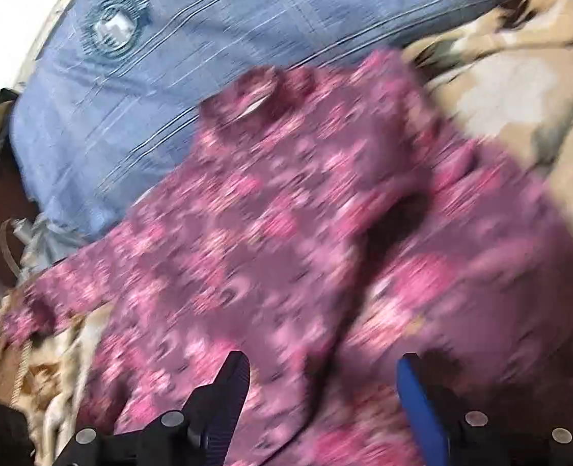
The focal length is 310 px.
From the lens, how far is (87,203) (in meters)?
0.539

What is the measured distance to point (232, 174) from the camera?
0.329m

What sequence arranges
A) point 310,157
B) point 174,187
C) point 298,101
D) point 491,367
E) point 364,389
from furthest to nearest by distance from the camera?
point 174,187 → point 298,101 → point 310,157 → point 364,389 → point 491,367

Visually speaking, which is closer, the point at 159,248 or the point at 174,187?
the point at 159,248

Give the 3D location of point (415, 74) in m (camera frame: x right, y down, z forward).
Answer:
(0.109, -0.145, 0.237)

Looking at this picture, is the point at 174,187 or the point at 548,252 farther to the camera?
the point at 174,187

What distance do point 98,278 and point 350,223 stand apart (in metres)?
0.401

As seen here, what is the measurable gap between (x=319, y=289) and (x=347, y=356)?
42 millimetres

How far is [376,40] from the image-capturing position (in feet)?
0.943

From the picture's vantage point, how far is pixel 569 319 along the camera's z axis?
0.087 meters

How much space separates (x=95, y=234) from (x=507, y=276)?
68.0cm

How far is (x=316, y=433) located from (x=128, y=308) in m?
0.252

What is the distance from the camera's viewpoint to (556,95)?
14.9 centimetres

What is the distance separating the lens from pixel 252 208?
0.920 ft

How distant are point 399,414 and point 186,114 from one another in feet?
1.408

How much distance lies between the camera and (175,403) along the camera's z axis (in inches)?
6.97

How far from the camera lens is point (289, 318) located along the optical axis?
0.178 metres

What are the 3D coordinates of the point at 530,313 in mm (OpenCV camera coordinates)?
(100, 30, 97)

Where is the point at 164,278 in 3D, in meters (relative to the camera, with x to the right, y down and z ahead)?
(-0.117, 0.040, 0.279)

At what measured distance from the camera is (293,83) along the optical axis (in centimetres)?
32.3

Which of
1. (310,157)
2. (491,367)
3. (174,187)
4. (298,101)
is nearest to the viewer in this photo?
(491,367)

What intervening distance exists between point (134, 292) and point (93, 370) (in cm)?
9.7

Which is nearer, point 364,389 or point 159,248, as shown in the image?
point 364,389
